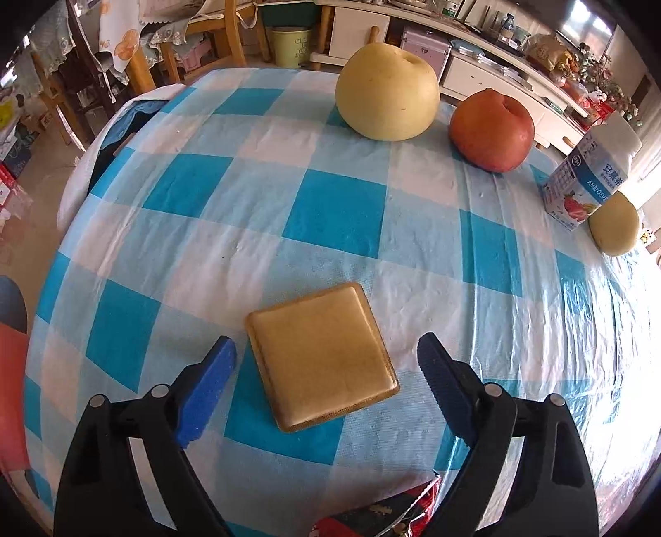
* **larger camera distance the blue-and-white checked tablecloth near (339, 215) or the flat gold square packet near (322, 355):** blue-and-white checked tablecloth
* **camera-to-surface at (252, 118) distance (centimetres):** 18.5
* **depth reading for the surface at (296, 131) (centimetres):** 17.9
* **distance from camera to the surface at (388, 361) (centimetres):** 11.2
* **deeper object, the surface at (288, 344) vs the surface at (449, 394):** surface at (288, 344)
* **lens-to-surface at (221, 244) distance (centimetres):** 13.8
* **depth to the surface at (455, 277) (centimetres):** 13.9
